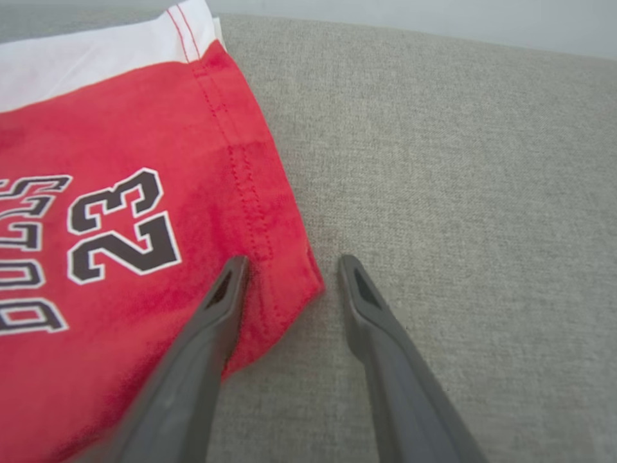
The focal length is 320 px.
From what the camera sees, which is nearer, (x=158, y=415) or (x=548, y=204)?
(x=158, y=415)

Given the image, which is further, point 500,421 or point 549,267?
point 549,267

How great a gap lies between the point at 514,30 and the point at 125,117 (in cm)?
35.1

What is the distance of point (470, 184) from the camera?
0.399 feet

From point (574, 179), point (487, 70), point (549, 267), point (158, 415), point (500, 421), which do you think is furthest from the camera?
point (487, 70)

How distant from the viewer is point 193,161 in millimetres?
109

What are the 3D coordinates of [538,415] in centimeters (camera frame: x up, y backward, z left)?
(-5.2, -8.8, -6.5)

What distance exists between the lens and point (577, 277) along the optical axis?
0.353 ft

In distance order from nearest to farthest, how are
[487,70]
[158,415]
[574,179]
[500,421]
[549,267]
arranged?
[158,415]
[500,421]
[549,267]
[574,179]
[487,70]

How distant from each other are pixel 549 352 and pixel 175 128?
0.478ft

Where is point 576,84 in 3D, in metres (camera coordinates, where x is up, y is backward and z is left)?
(0.079, -0.166, -0.144)

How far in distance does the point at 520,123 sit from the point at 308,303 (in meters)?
0.13

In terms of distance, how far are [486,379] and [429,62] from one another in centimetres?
14.7

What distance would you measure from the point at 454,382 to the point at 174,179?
10.7 centimetres

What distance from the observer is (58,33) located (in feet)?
0.50

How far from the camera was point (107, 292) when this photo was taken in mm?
88

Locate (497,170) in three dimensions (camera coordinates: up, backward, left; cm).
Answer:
(2.4, -12.7, -7.6)

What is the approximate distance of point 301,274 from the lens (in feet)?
0.32

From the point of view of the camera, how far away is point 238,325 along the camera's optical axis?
0.09 meters

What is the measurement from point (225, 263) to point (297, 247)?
23mm

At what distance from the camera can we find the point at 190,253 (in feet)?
0.32

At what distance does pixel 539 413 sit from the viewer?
0.09m

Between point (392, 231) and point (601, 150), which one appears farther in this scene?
point (601, 150)
